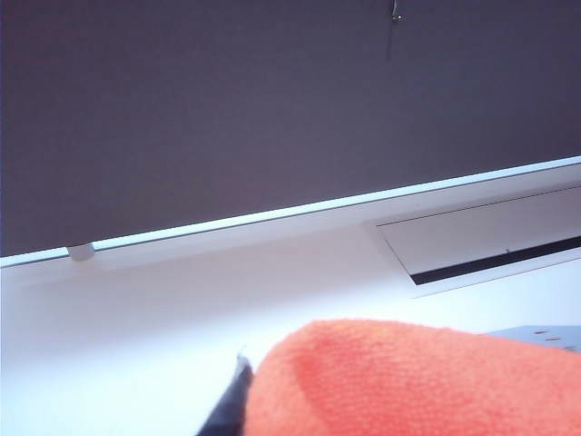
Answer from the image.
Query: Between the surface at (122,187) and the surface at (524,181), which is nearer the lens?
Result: In the depth comparison of the surface at (524,181) and the surface at (122,187), the closer one is the surface at (122,187).
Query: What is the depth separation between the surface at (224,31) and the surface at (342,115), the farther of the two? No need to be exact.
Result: The surface at (342,115) is farther from the camera than the surface at (224,31) by 8 cm.
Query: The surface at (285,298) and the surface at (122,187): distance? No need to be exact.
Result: The direct distance between the surface at (285,298) and the surface at (122,187) works out to 19 cm.
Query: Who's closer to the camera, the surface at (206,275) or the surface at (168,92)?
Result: Between the surface at (206,275) and the surface at (168,92), the one closer to the camera is the surface at (168,92).
